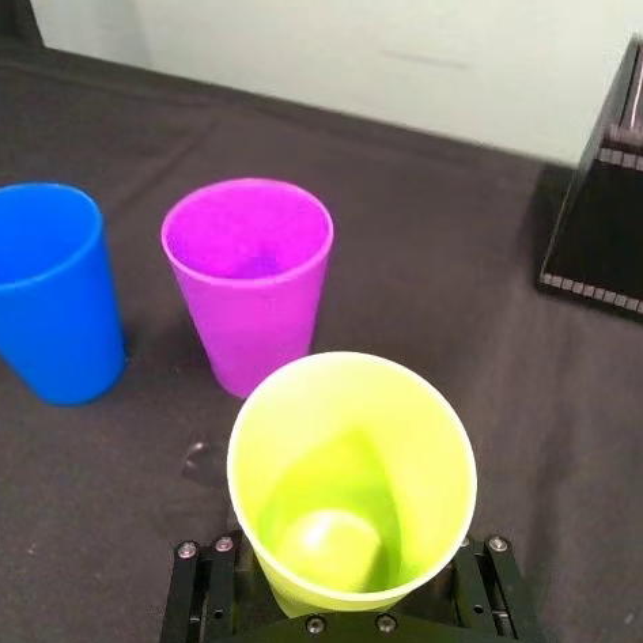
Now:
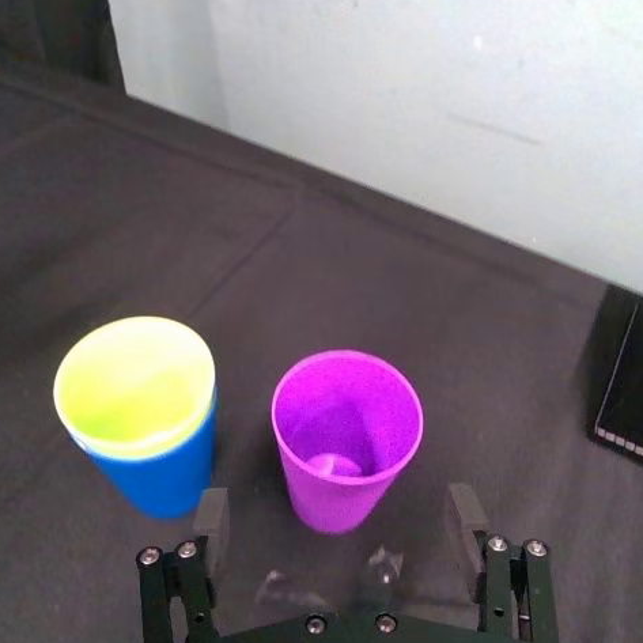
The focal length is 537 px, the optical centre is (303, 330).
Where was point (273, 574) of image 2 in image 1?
[197, 445]
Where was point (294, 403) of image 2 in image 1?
[198, 244]
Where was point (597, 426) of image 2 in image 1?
[543, 273]
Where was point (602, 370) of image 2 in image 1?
[545, 232]
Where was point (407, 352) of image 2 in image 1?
[339, 234]
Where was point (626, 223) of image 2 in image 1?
[565, 139]
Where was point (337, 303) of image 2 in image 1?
hidden
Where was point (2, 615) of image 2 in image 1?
out of view
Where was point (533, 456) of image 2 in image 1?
[479, 311]
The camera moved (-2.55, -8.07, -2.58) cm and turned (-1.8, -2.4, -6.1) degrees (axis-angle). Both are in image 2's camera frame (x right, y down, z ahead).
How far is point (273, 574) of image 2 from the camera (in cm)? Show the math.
Match in image 1: (197, 445)
Lens distortion: small
Without the rotation = (197, 445) rotated by (1.8, 2.4, 6.1) degrees = (210, 416)
Parallax in y = 416 − 574 = -158 px
Pixels from centre = 416 − 330 = 86 px
Depth = (focal length × move down − pixels from centre × move ahead) ÷ parallax = (537 × (-8.07) − 86 × (-2.58)) ÷ (-158) = (-4333.59 − (-221.88)) ÷ (-158) = -4111.71 ÷ (-158) = 26.0 cm
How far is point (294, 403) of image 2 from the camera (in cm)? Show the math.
Match in image 1: (198, 244)
Lens distortion: small
Without the rotation = (198, 244) rotated by (1.8, 2.4, 6.1) degrees = (231, 218)
Parallax in y = 218 − 403 = -185 px
Pixels from centre = 218 − 330 = -112 px
Depth = (focal length × move down − pixels from centre × move ahead) ÷ parallax = (537 × (-8.07) − (-112) × (-2.58)) ÷ (-185) = (-4333.59 − 288.96) ÷ (-185) = -4622.55 ÷ (-185) = 25.0 cm
